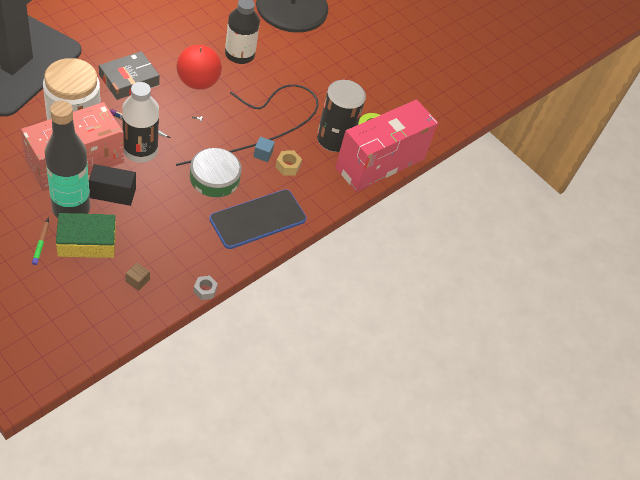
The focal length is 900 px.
How far does the bottle @ column 66, row 164 lie from the point of view of this shot?
=> 1.31 m.
please estimate depth for the nut @ column 207, row 282
=> 1.40 m.
Need to know the nearer one: the point at column 250, row 296 or the sponge @ column 86, row 235.
=> The sponge @ column 86, row 235.
Between the can @ column 215, row 172 and the bottle @ column 66, row 164, how far is it?
=> 0.26 m.
Check whether the distance from the camera to the can @ column 215, row 172 is below 3 m.
=> Yes.
distance from camera to the point at column 287, row 168?
=> 1.54 m.
What's the range from the camera to the point at column 230, row 158?
=> 1.51 m.
